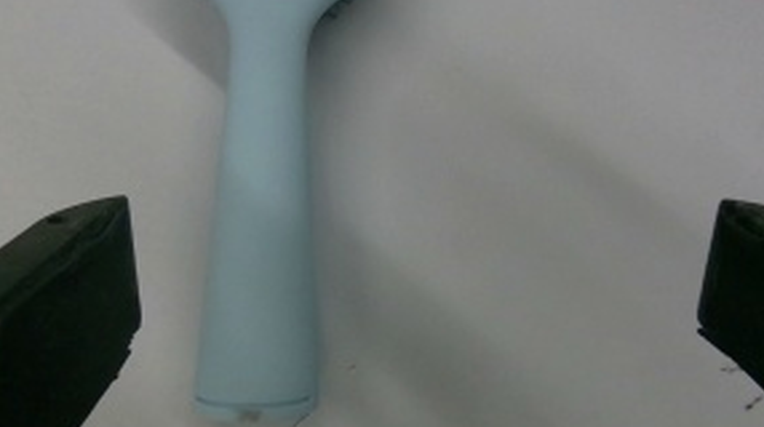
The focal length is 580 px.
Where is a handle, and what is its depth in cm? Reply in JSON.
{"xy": [257, 358], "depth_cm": 13.2}
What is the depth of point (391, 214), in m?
0.171
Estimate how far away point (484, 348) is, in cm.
16.3
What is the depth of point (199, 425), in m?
0.156
